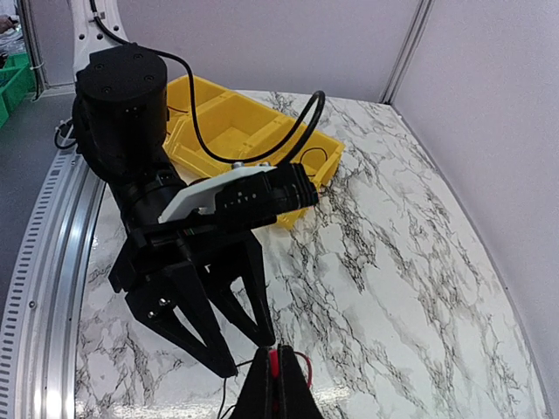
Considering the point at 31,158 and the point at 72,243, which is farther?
the point at 31,158

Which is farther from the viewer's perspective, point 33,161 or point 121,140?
point 33,161

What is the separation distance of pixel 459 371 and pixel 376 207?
319 mm

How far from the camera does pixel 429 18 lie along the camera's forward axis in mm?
631

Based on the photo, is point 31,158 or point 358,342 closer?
point 358,342

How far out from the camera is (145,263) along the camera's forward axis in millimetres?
167

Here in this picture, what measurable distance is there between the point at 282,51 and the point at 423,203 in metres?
0.518

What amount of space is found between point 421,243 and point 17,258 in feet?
2.174

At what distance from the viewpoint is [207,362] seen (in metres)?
0.173

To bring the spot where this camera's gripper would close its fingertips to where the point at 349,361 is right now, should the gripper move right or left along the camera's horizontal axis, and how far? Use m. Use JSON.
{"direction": "right", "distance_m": 0.097}

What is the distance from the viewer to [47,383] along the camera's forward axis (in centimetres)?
24.5

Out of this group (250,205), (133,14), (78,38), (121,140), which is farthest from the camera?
(133,14)

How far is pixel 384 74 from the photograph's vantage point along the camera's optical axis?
0.812 m

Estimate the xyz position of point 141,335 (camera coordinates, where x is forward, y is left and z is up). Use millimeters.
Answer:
(316, 158, -154)

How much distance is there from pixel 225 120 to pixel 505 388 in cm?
69.8

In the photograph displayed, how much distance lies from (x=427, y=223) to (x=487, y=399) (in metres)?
0.337

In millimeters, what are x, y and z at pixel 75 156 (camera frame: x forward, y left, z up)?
(482, 373, 96)

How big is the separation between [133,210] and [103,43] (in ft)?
0.524

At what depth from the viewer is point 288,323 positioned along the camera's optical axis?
1.189 feet

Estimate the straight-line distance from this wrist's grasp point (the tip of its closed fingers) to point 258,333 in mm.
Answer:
125

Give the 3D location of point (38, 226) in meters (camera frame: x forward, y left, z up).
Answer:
(0.377, 0.369, -0.030)

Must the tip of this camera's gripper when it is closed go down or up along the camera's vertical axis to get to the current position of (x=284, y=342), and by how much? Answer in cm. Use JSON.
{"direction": "down", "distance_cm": 11.4}

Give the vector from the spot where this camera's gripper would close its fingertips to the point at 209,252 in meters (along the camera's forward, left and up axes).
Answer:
(0.094, 0.041, 0.023)

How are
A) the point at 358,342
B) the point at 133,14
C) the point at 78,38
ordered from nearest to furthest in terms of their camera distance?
the point at 78,38 < the point at 358,342 < the point at 133,14

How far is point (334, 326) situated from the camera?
36.9 centimetres

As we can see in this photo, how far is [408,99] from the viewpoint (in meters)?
0.772

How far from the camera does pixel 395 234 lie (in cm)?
49.0
